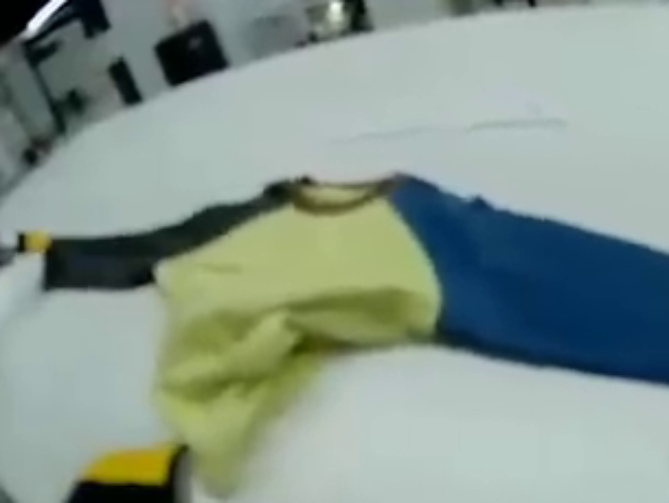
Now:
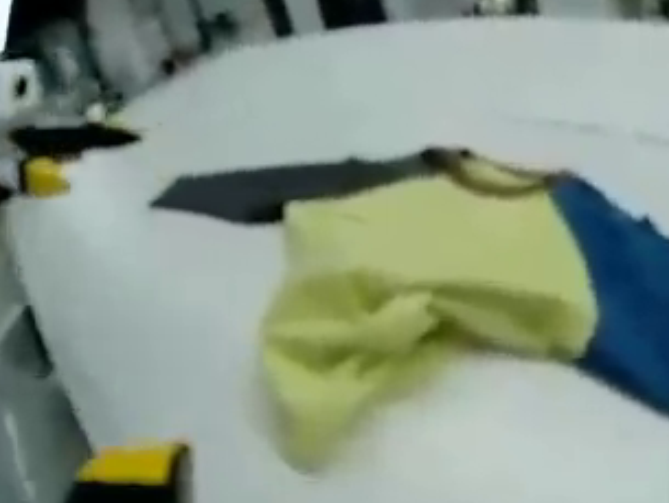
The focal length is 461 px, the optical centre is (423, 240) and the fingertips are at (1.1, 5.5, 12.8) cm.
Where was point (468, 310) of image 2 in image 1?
[325, 319]
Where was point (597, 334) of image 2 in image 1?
[445, 311]
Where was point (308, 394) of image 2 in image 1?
[204, 426]
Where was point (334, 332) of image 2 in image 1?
[212, 367]
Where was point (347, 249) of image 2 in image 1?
[211, 291]
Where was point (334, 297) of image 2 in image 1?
[206, 336]
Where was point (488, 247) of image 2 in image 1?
[336, 259]
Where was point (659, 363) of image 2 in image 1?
[511, 322]
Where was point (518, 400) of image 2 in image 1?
[388, 386]
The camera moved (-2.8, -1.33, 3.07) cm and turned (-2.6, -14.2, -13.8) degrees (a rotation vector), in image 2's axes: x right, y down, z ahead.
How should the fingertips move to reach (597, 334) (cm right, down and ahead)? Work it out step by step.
In image 1: (445, 311)
Lens distortion: too large to triangulate
Estimated depth ≈ 26.9 cm
Right of the camera ≈ 10.8 cm
Down from the camera ≈ 5.9 cm
Offset = (right, down, depth) - fingertips = (10.8, 5.9, 26.9) - (1.1, 5.5, 12.8) = (9.7, 0.4, 14.1) cm
Is that point where the fingertips would close? no
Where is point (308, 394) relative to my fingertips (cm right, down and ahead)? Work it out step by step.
In image 1: (204, 426)
Lens distortion: too large to triangulate
Estimated depth ≈ 23.7 cm
Right of the camera ≈ -6.3 cm
Down from the camera ≈ 8.4 cm
Offset = (right, down, depth) - fingertips = (-6.3, 8.4, 23.7) - (1.1, 5.5, 12.8) = (-7.4, 2.9, 10.9) cm
Is that point where the fingertips would close? no
